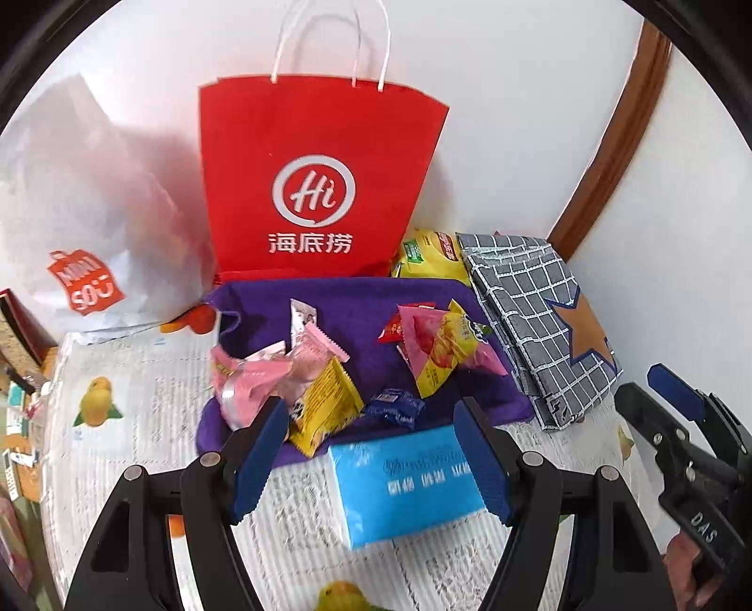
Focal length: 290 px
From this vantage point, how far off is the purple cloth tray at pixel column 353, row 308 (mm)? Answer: about 376 millimeters
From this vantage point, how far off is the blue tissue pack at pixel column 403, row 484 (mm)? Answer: about 200 millimeters
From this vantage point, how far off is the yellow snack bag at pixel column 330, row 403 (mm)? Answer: about 242 millimeters
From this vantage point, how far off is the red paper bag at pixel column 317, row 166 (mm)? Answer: about 241 millimeters
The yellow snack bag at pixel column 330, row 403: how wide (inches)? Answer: about 1.8 inches
